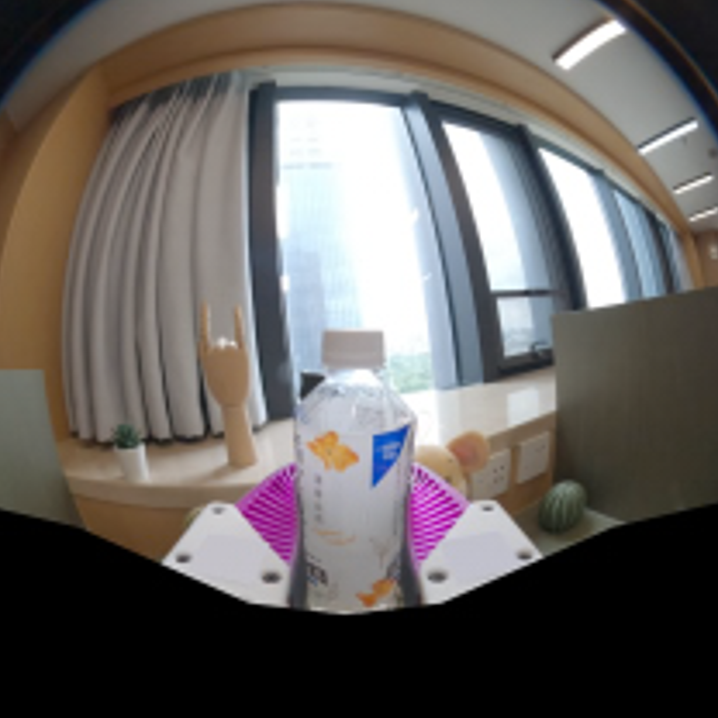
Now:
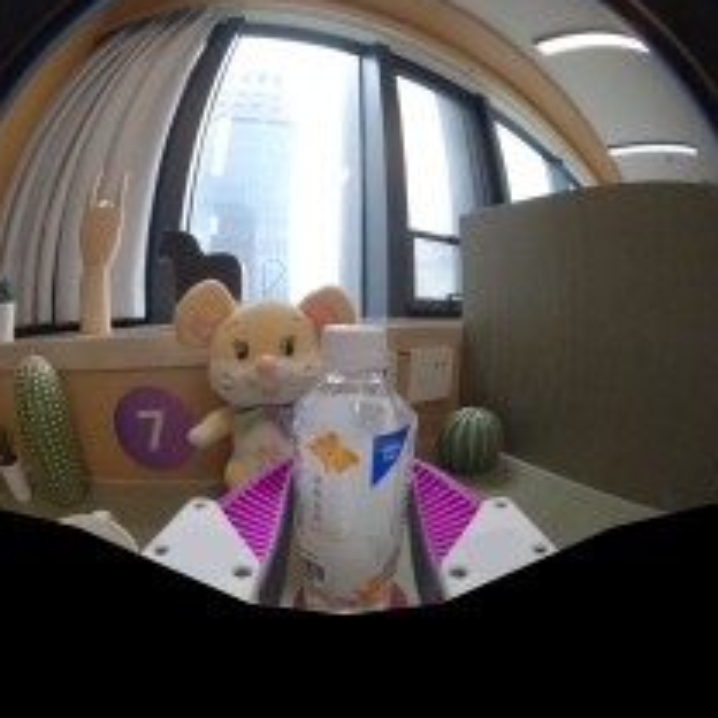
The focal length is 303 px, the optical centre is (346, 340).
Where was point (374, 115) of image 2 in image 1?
[435, 175]
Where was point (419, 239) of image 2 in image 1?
[501, 299]
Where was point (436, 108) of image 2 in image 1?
[484, 148]
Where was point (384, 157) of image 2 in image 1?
[456, 221]
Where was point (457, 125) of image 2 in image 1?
[507, 161]
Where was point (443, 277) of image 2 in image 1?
[525, 331]
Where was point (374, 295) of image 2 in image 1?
[468, 360]
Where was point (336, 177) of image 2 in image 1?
[414, 248]
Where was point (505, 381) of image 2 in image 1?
[589, 455]
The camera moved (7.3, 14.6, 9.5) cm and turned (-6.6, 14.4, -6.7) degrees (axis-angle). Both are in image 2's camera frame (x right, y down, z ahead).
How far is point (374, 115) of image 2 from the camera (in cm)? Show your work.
Same point in image 1: (435, 175)
Lens distortion: too large to triangulate
Depth ≈ 100.8 cm
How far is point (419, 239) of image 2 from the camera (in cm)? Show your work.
Same point in image 1: (501, 299)
Lens distortion: too large to triangulate
Depth ≈ 112.7 cm
